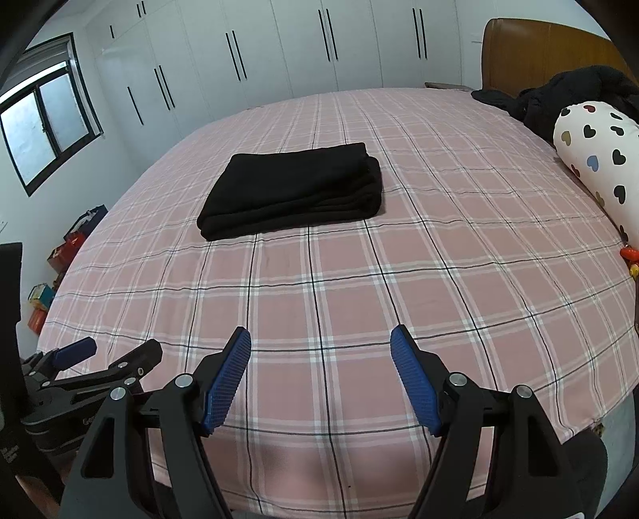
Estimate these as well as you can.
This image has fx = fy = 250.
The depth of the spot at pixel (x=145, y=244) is 46.4cm.
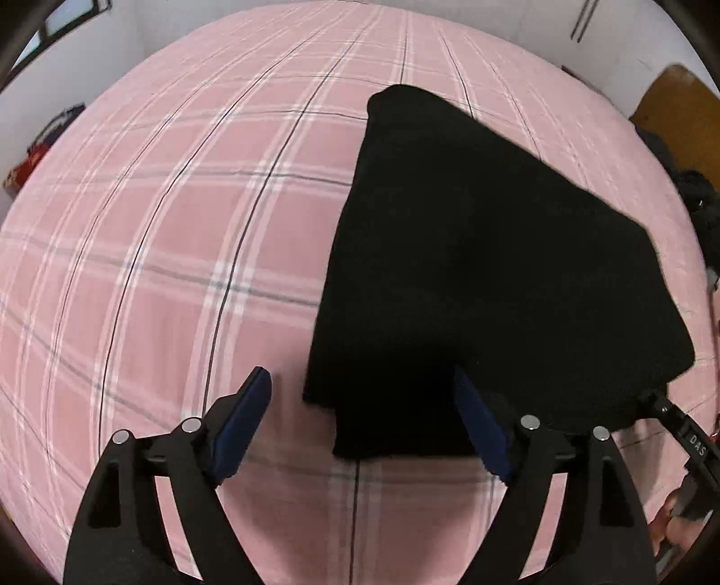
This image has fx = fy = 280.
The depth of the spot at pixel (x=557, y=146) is 21.2cm.
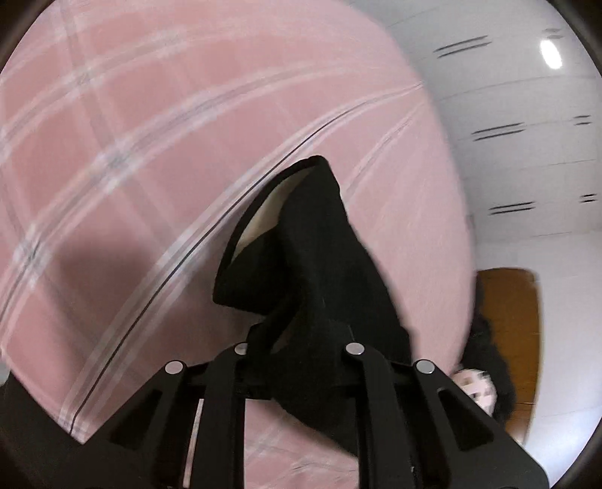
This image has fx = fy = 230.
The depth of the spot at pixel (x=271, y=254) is 15.9cm.
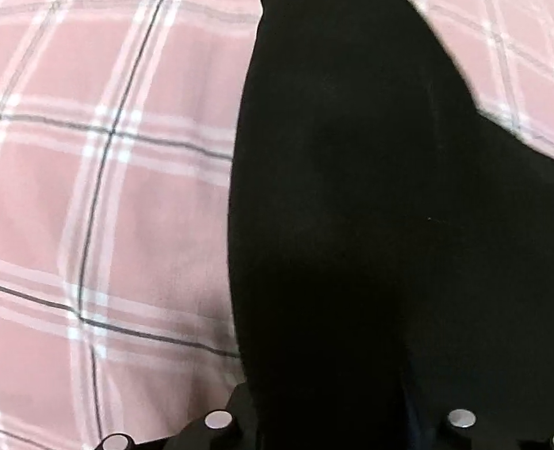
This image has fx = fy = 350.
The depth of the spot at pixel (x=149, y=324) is 12.5cm.
